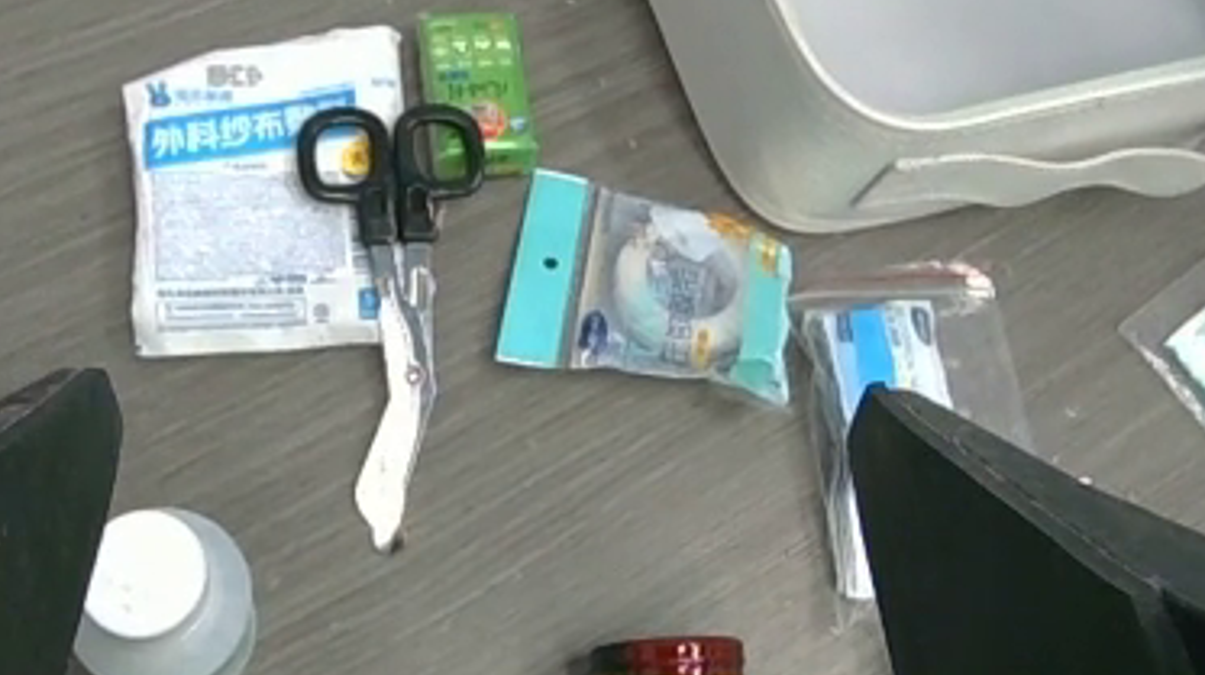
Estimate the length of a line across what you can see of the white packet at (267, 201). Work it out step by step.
Actual span ≈ 10.4 cm
Opposite edges: (261, 48), (274, 351)
Span in pixels = √((274 − 261)² + (351 − 48)²) = 303 px
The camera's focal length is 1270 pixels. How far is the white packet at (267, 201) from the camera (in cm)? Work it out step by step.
Distance from the camera = focal length × actual span / span in pixels = 1270 × 10.4 / 303 = 43.6 cm
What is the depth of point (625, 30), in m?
0.483
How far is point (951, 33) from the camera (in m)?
0.500
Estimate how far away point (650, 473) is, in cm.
41.5
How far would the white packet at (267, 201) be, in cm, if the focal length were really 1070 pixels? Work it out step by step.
Distance from the camera = focal length × actual span / span in pixels = 1070 × 10.4 / 303 = 36.7 cm
